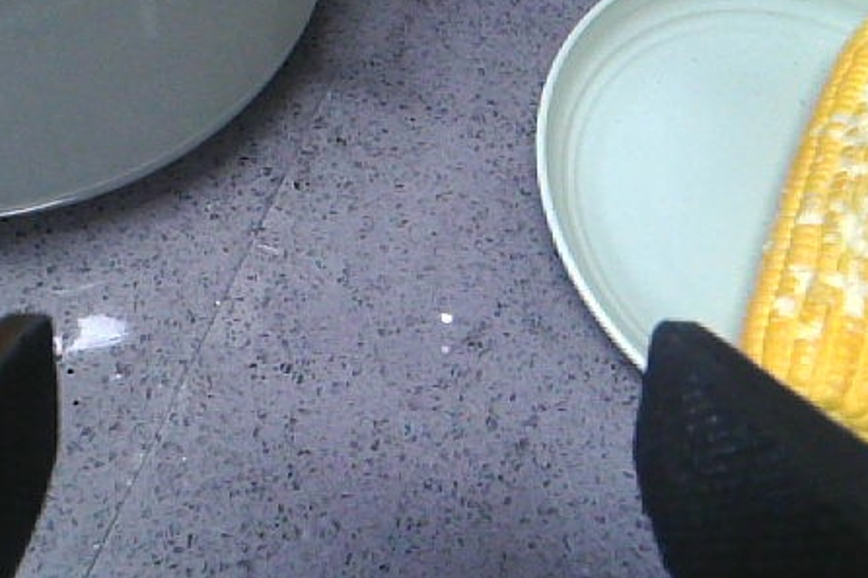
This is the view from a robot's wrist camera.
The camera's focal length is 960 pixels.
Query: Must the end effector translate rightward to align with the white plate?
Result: yes
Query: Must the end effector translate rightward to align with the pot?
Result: no
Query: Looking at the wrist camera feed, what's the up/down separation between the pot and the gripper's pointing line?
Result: up: 0.5 cm
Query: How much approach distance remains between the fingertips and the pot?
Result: about 13.2 cm
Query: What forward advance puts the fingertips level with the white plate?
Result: about 25.4 cm
